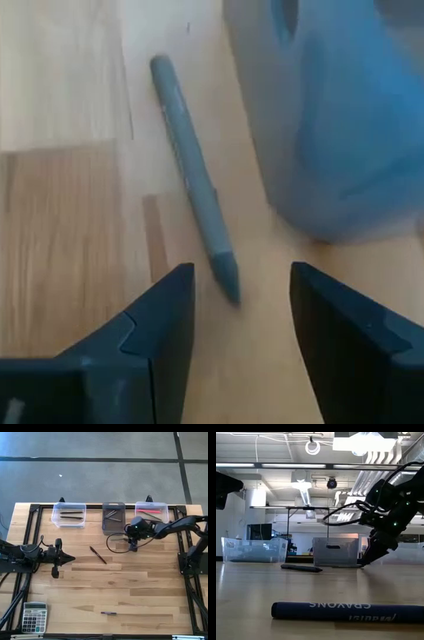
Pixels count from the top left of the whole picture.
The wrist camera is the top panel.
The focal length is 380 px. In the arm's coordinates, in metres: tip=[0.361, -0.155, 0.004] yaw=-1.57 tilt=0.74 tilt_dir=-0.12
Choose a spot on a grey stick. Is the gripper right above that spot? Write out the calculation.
Grey stick: at (202, 190)
Spot straight below the gripper: (240, 284)
Error right in the image ≈ -0.013 m
Error up in the image ≈ 0.031 m
Image right, in the arm's axes = (cos(yaw), sin(yaw)) = (cos(-1.57), sin(-1.57)) = (0.001, -1.000)
Image up, in the arm's axes = (-sin(yaw), cos(yaw)) = (1.000, 0.001)
Move = error right · image right + error up · image up = -0.013 · (0.001, -1.000) + 0.031 · (1.000, 0.001) = (0.031, 0.013) m
New position = tip + move = (0.361, -0.155) + (0.031, 0.013) = (0.392, -0.142) m
Length of the move = √(0.031² + 0.013²) = 0.034 m
Lined up (within 0.02 m)? 0.034 ≥ 0.02, so no
